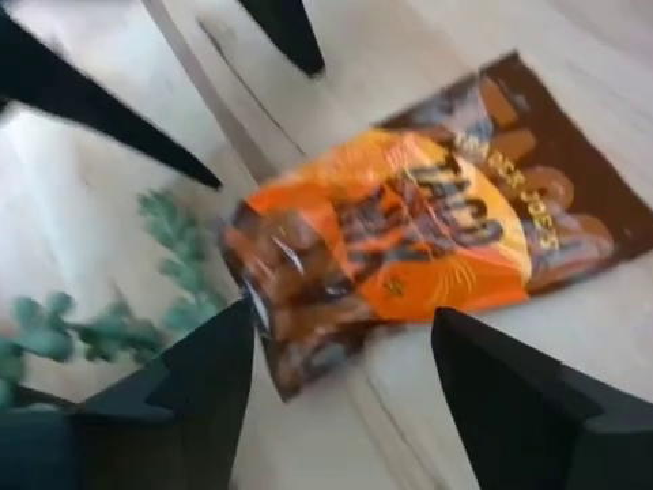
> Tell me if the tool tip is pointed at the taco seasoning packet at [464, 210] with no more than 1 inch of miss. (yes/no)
No
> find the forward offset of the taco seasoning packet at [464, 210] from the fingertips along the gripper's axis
4.1 centimeters
